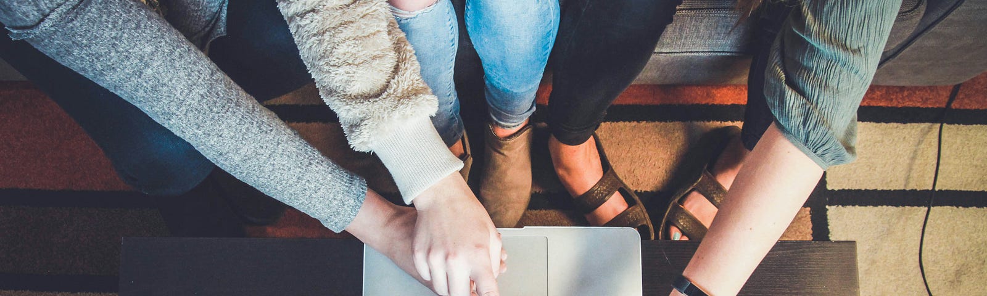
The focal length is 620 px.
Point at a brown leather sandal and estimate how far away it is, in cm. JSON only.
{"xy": [699, 184], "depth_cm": 101.7}
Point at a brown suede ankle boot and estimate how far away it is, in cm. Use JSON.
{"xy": [506, 176], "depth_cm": 96.3}
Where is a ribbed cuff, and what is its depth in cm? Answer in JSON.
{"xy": [416, 157], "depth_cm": 61.7}
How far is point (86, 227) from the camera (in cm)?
106.3
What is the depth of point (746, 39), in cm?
91.1
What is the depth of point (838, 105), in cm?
59.5
